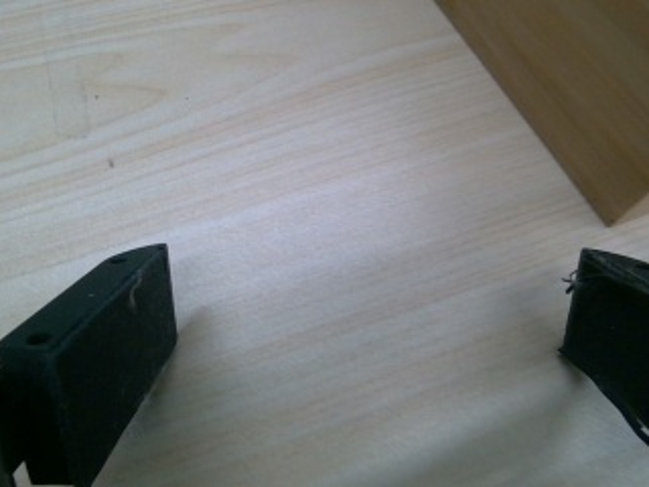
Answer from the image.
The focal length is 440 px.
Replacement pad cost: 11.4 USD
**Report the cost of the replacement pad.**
The replacement pad costs 11.4 USD.

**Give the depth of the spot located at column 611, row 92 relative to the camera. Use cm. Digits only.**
9.7

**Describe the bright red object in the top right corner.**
The object in the top right corner is brown and looks wooden, not bright red.

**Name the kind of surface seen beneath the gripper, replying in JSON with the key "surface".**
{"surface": "light wood-grain surface"}

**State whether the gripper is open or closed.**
It is open.

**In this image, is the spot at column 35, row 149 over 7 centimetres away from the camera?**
Yes

